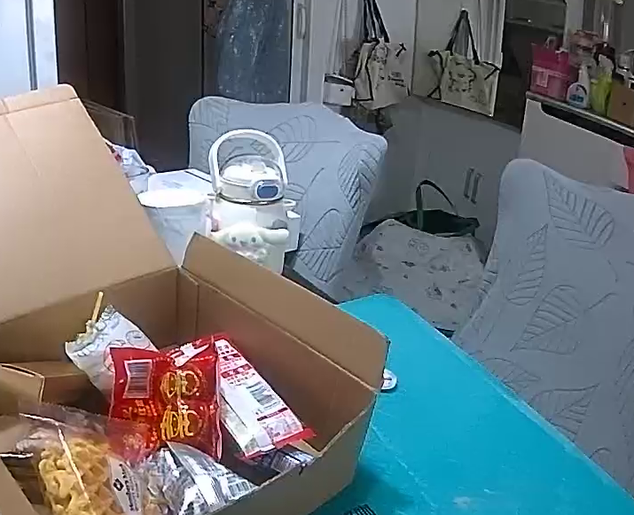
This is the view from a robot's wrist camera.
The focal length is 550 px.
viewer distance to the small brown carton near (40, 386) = 12.6 inches.
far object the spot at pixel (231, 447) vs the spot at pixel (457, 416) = The spot at pixel (457, 416).
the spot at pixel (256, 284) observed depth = 17.1 inches.
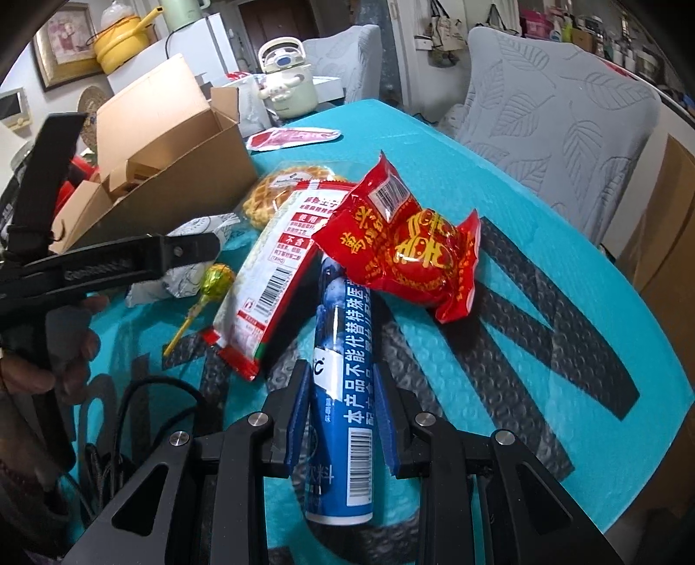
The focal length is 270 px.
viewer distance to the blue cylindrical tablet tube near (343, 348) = 4.2 inches.
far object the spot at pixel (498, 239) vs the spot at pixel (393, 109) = The spot at pixel (393, 109).
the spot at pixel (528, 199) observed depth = 6.8 inches.
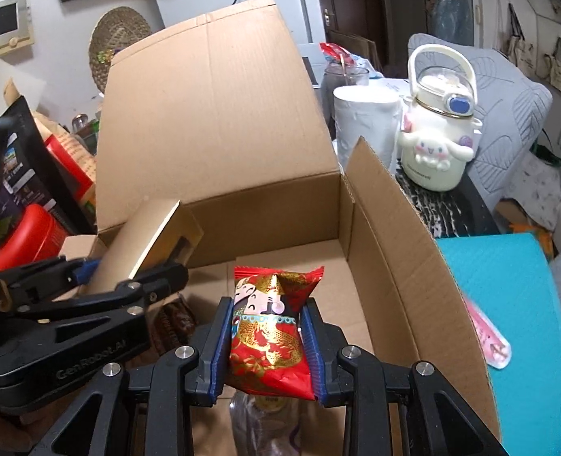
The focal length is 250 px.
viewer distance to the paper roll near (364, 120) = 9.4 inches.
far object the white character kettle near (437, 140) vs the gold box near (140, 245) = The white character kettle.
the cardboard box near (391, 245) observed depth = 5.1 inches.
